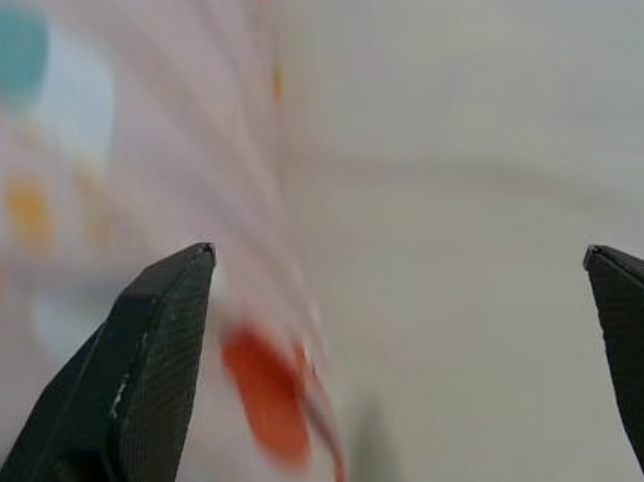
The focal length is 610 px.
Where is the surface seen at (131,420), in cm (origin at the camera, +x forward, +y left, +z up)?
(7.4, 2.2, -2.1)

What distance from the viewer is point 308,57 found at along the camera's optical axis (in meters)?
0.366

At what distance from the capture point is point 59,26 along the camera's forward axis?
14.3 cm

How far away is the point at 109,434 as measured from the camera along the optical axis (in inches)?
2.73

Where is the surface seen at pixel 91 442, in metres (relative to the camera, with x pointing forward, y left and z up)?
(0.068, 0.025, -0.021)

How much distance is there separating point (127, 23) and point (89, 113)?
1.55 inches

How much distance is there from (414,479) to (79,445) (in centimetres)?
17.0

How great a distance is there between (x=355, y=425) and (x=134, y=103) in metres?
0.140

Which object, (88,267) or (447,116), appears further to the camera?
(447,116)

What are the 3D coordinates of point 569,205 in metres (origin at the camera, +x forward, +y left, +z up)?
(0.290, -0.119, 0.017)

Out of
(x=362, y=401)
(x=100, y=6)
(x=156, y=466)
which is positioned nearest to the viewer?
(x=156, y=466)

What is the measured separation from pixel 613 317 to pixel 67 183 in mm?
106

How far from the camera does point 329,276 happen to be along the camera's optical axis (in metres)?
0.268

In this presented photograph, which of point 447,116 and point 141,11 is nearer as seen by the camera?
point 141,11

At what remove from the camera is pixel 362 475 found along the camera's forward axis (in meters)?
0.219

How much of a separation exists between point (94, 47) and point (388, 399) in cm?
15.9

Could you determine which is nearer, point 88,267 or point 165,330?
point 165,330

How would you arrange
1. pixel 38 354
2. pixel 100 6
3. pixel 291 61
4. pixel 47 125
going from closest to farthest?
1. pixel 38 354
2. pixel 47 125
3. pixel 100 6
4. pixel 291 61

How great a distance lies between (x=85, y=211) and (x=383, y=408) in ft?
0.478

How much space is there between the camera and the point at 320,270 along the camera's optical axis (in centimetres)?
27.1

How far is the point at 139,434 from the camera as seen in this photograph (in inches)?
2.98

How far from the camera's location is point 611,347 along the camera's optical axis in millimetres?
103

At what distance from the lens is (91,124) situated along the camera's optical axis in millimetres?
138
